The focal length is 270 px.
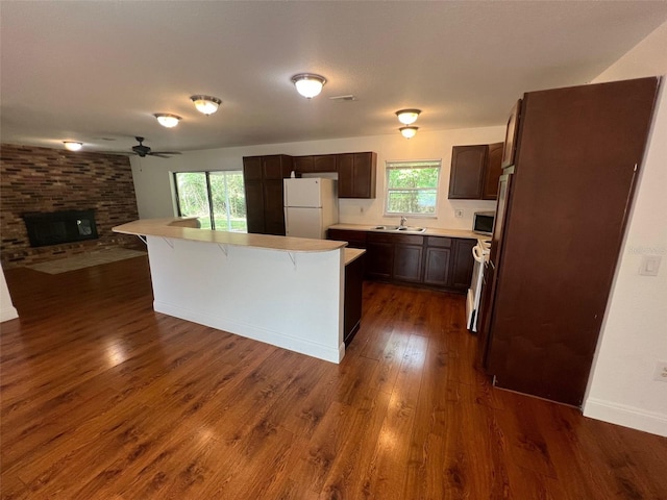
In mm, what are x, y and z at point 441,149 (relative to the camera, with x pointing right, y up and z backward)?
(1694, 1579, -4293)

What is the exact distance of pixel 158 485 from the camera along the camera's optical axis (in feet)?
4.65

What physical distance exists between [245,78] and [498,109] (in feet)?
8.96

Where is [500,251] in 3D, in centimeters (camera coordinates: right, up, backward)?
(119, -1, -195)

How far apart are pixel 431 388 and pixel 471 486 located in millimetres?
729

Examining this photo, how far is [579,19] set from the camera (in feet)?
4.70

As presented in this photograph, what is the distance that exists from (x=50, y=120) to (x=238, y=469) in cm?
461

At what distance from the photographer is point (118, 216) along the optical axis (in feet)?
23.1

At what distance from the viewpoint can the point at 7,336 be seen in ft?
9.21

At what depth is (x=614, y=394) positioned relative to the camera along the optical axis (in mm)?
1778

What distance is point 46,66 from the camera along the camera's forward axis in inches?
76.9

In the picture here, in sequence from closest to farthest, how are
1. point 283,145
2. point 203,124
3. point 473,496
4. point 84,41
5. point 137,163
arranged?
point 473,496 < point 84,41 < point 203,124 < point 283,145 < point 137,163

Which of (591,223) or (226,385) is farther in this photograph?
(226,385)

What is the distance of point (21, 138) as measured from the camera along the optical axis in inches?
182

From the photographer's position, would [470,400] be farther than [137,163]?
No

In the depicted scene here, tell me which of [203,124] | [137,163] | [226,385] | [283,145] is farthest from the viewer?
[137,163]

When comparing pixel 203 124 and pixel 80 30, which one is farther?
pixel 203 124

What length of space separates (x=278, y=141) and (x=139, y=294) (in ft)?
11.2

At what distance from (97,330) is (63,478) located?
1916 millimetres

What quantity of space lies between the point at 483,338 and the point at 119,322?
382 centimetres

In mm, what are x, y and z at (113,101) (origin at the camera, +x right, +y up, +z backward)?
(-2212, 1491, -2744)

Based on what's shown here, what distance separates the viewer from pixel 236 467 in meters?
1.52

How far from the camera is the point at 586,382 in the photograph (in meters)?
1.87
